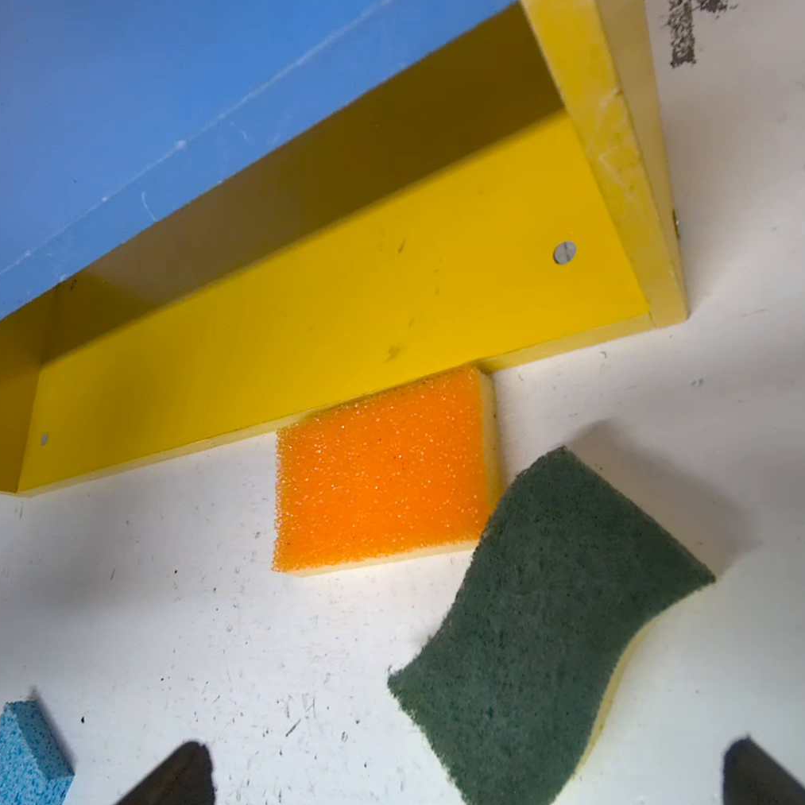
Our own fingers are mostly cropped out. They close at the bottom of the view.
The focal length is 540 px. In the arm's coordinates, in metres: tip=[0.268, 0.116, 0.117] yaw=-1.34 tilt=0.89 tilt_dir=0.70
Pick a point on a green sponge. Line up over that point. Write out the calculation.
Green sponge: at (541, 636)
Spot straight below the gripper: (622, 710)
Error right in the picture ≈ -0.020 m
Error up in the picture ≈ 0.022 m
Picture right, in the arm's axes = (cos(yaw), sin(yaw)) = (cos(-1.34), sin(-1.34)) = (0.229, -0.973)
Picture up, in the arm's axes = (-sin(yaw), cos(yaw)) = (0.973, 0.229)
Move = error right × picture right + error up × picture up = -0.020 × (0.229, -0.973) + 0.022 × (0.973, 0.229) = (0.017, 0.024) m
New position = tip + move = (0.268, 0.116) + (0.017, 0.024) = (0.285, 0.140) m
Distance to move = √(0.017² + 0.024²) = 0.029 m
Lined up before the move (within 0.02 m)? 0.029 ≥ 0.02, so no
